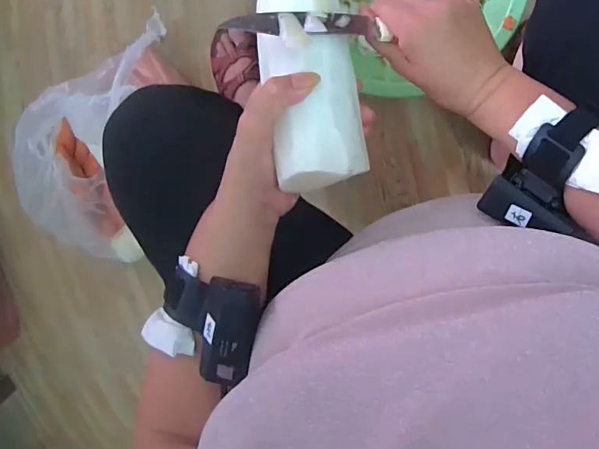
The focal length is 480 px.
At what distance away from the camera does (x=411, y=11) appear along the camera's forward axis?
0.301m

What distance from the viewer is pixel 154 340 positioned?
32.6 centimetres

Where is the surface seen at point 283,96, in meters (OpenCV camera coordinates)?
(-0.012, -0.078, 0.294)

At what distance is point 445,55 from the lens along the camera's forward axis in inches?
11.61

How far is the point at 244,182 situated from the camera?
31.6 cm

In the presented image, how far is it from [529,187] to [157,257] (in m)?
0.296

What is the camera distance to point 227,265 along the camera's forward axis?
0.328 m

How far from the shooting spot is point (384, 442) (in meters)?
0.179

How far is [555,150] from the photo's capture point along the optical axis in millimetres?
275

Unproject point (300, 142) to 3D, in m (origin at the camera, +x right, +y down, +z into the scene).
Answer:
(0.000, -0.052, 0.304)

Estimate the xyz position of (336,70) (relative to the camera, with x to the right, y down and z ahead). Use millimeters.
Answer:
(23, -102, 309)

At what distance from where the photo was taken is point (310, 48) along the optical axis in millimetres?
296

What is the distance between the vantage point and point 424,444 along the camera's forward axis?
0.172m

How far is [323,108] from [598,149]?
181mm
